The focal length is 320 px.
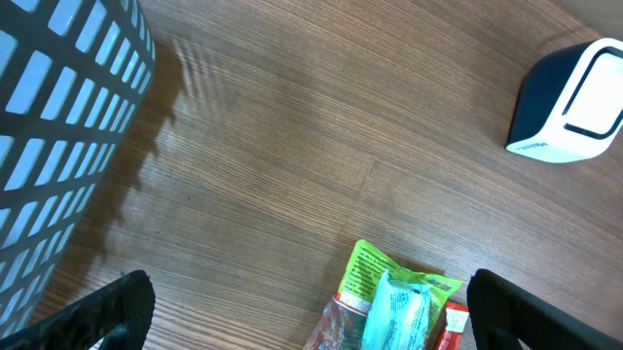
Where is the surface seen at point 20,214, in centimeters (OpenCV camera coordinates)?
(-17.0, 2.2, 18.2)

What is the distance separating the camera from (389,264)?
1.123 feet

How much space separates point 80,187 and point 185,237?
0.341 feet

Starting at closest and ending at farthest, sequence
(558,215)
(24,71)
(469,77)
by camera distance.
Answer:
(24,71) < (469,77) < (558,215)

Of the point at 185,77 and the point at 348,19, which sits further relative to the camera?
the point at 348,19

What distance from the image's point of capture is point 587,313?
0.42 m

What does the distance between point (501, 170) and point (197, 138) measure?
36.0cm

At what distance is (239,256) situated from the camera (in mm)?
332

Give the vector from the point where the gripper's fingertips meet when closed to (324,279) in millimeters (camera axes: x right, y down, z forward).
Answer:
(14, 81, 255)

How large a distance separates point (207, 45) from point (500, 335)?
1.087ft

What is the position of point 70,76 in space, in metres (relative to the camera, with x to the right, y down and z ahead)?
(-0.128, -0.052, 0.164)

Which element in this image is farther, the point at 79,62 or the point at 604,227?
the point at 604,227

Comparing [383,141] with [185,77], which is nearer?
[185,77]

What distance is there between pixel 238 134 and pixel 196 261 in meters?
0.14

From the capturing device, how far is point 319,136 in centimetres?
34.3

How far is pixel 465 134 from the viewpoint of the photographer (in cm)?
37.8

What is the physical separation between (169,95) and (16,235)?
0.17 metres

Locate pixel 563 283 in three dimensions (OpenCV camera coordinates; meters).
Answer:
(0.332, 0.143, 0.415)

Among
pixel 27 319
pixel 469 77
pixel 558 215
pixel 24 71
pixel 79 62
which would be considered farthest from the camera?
pixel 558 215

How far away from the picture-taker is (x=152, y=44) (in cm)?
26.4

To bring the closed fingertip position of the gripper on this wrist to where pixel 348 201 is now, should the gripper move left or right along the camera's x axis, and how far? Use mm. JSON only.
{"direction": "right", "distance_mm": 41}

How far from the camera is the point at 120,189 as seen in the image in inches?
12.11

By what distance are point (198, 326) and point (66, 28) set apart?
289mm

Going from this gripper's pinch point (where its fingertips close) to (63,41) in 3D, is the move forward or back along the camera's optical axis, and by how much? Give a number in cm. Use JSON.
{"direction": "forward", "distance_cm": 5.1}

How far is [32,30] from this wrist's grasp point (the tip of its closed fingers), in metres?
0.15

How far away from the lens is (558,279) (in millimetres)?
413

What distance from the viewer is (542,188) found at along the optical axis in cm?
40.3
